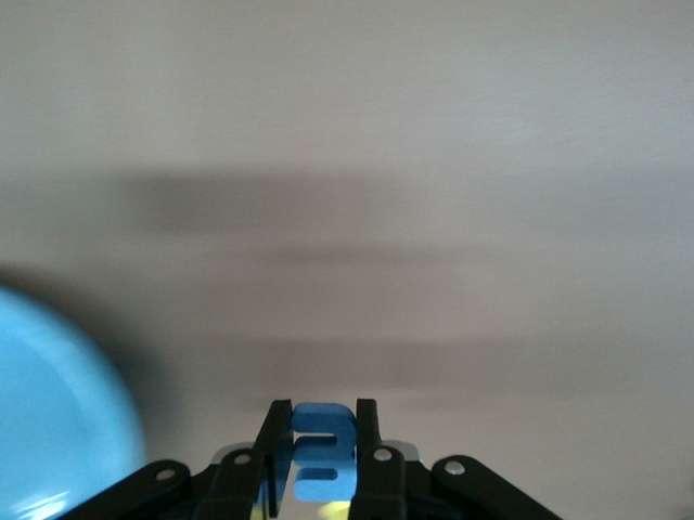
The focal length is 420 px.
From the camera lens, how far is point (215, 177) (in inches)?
7.98

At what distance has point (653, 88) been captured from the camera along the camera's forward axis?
18.9cm

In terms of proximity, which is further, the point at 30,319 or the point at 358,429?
the point at 30,319

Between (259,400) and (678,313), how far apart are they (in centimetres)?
22.7

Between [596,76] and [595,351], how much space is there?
13.7 cm

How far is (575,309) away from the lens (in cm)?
21.6

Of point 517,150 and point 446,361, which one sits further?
point 446,361

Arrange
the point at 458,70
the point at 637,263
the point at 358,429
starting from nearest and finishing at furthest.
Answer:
the point at 358,429 < the point at 458,70 < the point at 637,263

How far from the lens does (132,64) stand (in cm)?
19.0

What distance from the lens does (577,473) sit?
0.794 feet

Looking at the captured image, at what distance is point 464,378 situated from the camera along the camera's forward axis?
228 mm

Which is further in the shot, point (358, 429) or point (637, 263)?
point (637, 263)

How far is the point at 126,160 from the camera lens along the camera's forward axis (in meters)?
0.201

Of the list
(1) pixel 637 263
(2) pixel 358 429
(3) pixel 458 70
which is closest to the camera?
(2) pixel 358 429

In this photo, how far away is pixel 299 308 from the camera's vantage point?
21.9 centimetres

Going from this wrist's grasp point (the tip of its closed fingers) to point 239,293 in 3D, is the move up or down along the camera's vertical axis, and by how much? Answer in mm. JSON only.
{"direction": "up", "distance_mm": 48}

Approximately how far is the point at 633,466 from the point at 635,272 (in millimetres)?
118

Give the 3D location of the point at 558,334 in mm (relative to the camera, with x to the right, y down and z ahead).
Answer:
(110, 37, 220)

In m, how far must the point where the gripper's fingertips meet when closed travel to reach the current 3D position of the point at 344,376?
0.065

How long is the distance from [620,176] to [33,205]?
0.288 metres

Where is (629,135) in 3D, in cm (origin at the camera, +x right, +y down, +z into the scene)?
(13.0, -6.0, 19.4)

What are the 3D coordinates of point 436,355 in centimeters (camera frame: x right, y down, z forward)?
(4.6, 4.9, 22.5)

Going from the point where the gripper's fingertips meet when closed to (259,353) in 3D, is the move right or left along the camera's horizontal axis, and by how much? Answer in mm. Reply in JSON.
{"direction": "left", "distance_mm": 39}

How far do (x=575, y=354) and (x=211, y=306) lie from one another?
7.65 inches

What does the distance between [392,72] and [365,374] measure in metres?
0.152

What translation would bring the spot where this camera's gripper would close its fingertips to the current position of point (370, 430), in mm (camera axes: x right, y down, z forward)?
(17, -9, -29)

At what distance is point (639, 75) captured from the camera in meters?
0.188
